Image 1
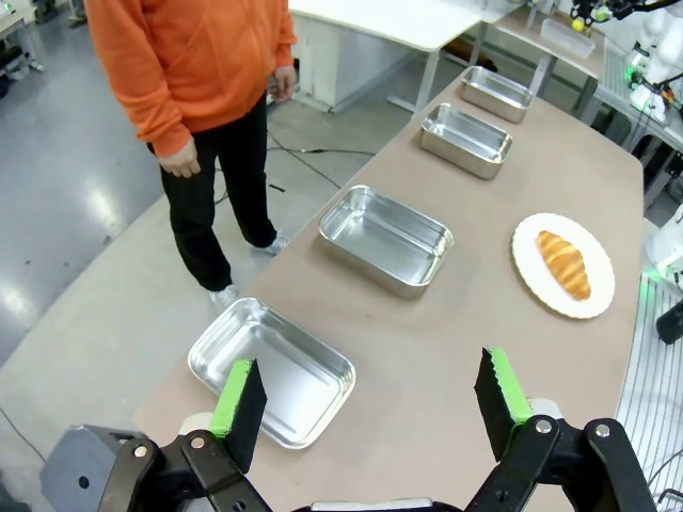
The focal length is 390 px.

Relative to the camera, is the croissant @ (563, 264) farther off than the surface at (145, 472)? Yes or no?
yes
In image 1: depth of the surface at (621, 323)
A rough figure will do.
0.56 meters
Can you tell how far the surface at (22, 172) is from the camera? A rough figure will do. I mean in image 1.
1.85 meters
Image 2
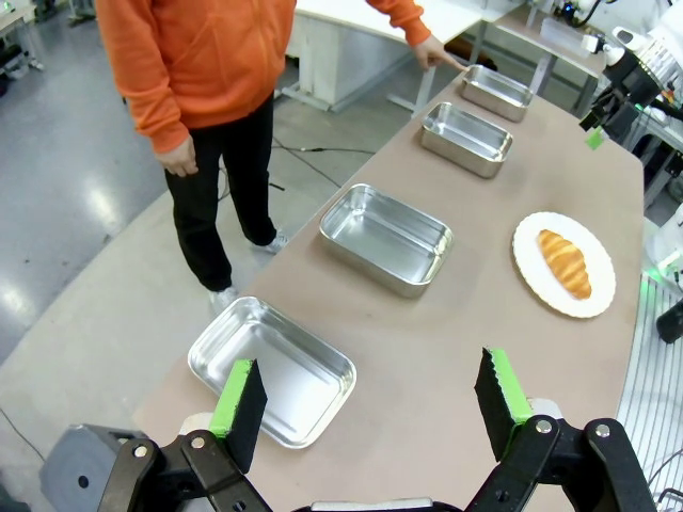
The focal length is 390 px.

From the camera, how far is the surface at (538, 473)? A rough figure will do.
0.07 meters
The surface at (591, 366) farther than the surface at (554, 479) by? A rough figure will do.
0.43 meters
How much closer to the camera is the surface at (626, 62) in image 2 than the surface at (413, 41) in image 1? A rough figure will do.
0.67 meters
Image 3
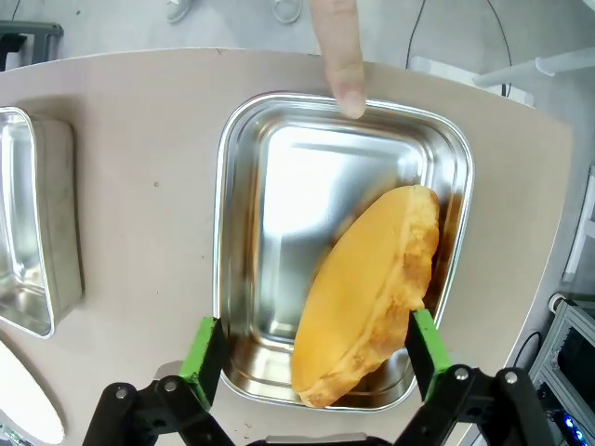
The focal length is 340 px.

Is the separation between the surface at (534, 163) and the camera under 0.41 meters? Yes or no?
yes
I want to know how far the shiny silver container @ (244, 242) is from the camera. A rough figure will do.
0.21 meters
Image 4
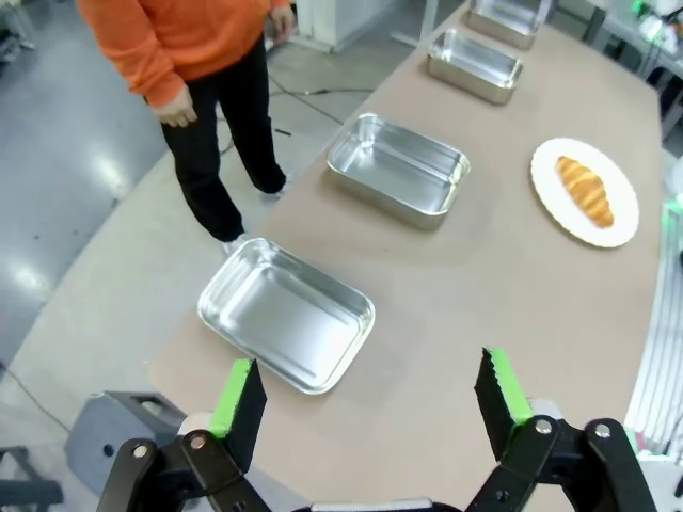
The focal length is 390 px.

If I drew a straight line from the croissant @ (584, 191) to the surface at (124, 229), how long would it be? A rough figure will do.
1.72 meters
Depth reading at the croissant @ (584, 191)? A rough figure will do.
0.53 meters
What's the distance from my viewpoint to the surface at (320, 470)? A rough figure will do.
0.39 meters
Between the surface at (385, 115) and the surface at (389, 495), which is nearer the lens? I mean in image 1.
the surface at (389, 495)
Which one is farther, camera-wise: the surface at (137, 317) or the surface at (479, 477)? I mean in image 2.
the surface at (137, 317)
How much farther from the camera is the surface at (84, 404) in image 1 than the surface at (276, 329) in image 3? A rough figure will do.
0.98 meters
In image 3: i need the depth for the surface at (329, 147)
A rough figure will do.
0.21 meters
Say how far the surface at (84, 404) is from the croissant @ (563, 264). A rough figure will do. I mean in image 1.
1.63 meters
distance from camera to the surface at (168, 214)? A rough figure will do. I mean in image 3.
0.23 meters
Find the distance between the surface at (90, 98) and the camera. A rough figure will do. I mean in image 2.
2.27 meters
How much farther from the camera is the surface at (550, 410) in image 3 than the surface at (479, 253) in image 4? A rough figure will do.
0.50 meters
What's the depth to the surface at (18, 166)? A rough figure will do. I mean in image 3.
0.23 meters
